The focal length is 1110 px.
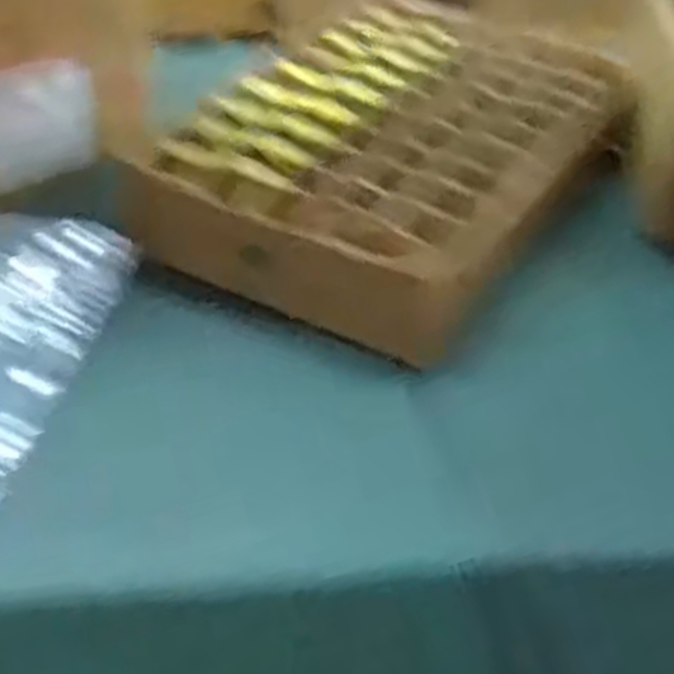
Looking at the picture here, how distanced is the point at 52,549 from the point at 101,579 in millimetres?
32

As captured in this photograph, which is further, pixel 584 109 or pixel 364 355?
pixel 584 109

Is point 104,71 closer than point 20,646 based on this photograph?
No

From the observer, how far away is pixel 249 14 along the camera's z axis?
6.809ft

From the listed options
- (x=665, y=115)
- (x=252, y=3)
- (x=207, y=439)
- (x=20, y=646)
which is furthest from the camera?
(x=252, y=3)

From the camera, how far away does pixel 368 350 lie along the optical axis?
0.718m

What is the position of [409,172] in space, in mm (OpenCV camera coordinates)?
(51, -117, 784)

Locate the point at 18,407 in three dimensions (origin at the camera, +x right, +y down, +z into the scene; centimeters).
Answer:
(-18.8, 4.2, 65.5)

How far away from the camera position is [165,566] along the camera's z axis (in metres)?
0.621

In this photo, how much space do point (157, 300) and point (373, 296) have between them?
143 mm

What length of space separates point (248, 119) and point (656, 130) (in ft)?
1.022

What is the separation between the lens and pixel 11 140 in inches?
32.14

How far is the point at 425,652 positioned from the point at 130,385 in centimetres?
24.0

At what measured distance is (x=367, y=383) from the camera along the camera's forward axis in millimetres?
698

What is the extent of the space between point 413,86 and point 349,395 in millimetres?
337

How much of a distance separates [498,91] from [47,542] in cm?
52.2

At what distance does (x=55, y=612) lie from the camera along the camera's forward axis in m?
0.576

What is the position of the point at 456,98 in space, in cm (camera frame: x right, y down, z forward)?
(9.7, -19.4, 89.7)

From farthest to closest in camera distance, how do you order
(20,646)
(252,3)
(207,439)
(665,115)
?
(252,3), (665,115), (207,439), (20,646)

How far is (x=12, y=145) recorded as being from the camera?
2.683 ft

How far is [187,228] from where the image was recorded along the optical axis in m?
0.746

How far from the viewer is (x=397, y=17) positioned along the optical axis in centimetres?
99.8

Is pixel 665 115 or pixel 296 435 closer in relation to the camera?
pixel 296 435
